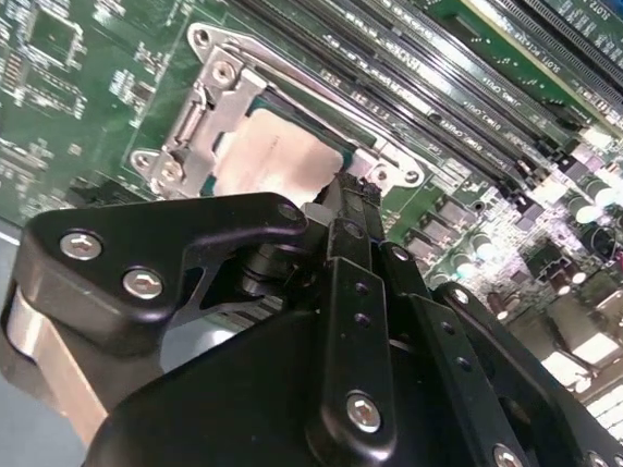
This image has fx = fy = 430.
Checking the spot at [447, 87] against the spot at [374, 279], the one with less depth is the spot at [374, 279].
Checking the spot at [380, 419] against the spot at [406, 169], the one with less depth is the spot at [380, 419].
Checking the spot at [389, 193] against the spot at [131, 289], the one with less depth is the spot at [131, 289].
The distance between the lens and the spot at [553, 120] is 153 millimetres.
